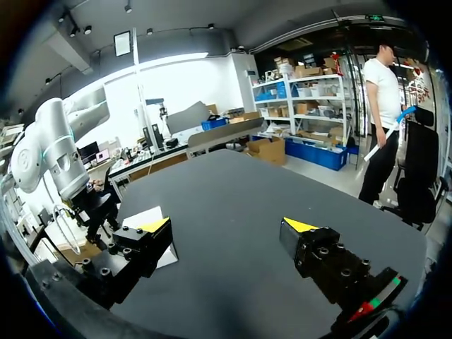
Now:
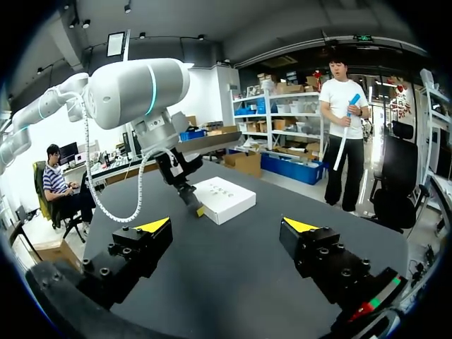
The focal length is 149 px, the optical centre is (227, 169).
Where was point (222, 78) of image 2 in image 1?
[238, 64]
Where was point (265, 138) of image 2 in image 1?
[288, 122]
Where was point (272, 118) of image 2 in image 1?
[294, 102]
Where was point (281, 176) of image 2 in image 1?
[306, 162]
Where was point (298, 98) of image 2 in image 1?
[318, 81]
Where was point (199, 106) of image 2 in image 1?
[218, 94]
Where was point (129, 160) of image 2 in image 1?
[152, 154]
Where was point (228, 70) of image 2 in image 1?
[244, 57]
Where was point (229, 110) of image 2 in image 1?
[250, 96]
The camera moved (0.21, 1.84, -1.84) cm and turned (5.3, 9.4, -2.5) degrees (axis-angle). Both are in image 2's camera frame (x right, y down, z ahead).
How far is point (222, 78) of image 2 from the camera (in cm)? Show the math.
Same point in image 1: (238, 64)
Lens distortion: too large to triangulate
Estimated depth ≈ 346.6 cm
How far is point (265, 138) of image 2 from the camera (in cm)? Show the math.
Same point in image 1: (288, 122)
Lens distortion: too large to triangulate
Estimated depth ≈ 354.5 cm
